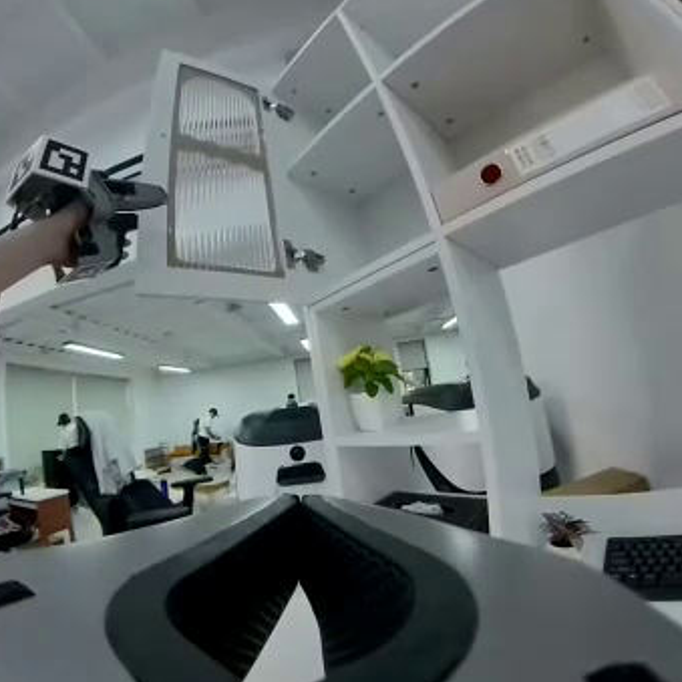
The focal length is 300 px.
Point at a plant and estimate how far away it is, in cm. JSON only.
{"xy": [367, 369], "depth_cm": 52.3}
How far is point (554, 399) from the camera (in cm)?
103.6
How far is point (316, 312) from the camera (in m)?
0.558
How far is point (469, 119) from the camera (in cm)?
48.9
